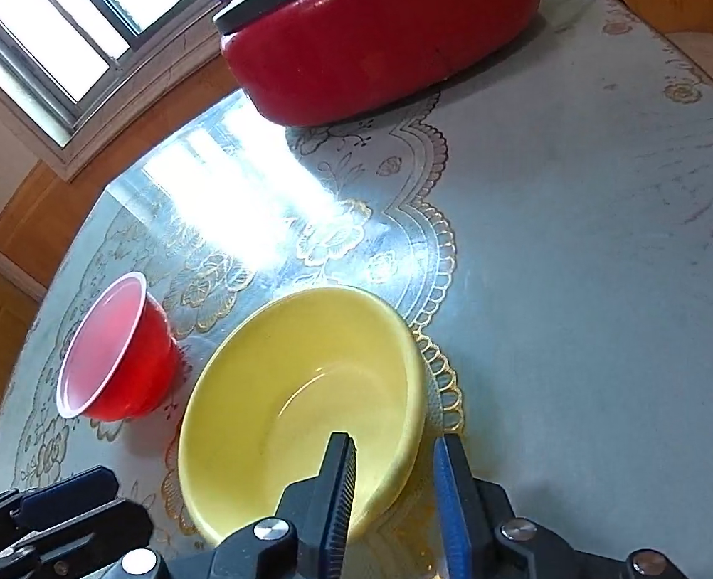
Q: Depth estimate for the spot at pixel column 385, row 455, please.
A: I'd say 16.7 cm.
Q: Depth estimate for the spot at pixel column 610, row 548, please.
A: I'd say 10.8 cm.
Q: Depth estimate for the spot at pixel column 455, row 254, please.
A: I'd say 21.9 cm.
Q: Depth estimate for the spot at pixel column 125, row 57, please.
A: I'd say 128.9 cm.
Q: Depth estimate for the spot at pixel column 236, row 341, please.
A: I'd say 19.8 cm.
